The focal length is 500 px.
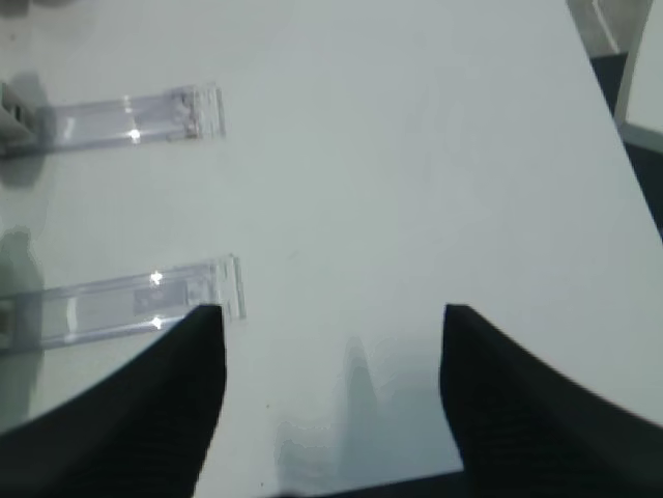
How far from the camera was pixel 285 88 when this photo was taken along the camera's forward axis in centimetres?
35.8

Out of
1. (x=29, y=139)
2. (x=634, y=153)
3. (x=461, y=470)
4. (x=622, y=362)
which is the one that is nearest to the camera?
(x=461, y=470)

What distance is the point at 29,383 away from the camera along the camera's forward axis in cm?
28.6

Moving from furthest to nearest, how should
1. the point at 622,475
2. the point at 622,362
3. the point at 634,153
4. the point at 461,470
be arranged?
1. the point at 634,153
2. the point at 622,362
3. the point at 461,470
4. the point at 622,475

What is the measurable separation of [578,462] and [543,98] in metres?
0.35

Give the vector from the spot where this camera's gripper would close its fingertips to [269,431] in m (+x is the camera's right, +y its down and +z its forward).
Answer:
(-0.035, 0.084, 0.158)

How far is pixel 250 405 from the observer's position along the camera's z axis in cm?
28.5

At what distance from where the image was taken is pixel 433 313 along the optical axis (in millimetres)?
307

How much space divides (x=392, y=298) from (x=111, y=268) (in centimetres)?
17.1

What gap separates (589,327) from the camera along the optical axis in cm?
30.8

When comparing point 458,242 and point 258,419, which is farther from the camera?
point 458,242

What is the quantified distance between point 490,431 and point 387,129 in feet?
0.92

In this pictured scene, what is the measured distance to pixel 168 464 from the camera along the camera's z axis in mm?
84

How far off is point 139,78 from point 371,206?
0.610 feet

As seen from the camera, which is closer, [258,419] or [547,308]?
[258,419]

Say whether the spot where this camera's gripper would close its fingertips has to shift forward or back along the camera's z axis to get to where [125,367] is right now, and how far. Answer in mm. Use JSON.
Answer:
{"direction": "back", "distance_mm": 34}

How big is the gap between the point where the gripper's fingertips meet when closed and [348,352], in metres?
0.18

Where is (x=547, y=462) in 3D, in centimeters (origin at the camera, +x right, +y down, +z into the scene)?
(2.9, 3.1, 6.9)

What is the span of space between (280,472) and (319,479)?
0.071 feet

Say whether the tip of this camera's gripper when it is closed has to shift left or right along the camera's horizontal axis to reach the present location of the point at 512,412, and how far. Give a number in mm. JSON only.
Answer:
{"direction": "right", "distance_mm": 29}

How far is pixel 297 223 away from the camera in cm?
32.3

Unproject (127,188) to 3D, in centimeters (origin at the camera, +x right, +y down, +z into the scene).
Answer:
(-13.3, -2.9, 32.7)

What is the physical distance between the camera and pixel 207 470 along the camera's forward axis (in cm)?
27.3

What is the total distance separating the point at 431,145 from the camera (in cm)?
34.7

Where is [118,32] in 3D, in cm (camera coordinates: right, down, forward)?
(-15.6, -14.5, 36.8)

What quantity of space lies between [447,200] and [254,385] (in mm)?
167

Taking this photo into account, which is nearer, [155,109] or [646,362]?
[646,362]
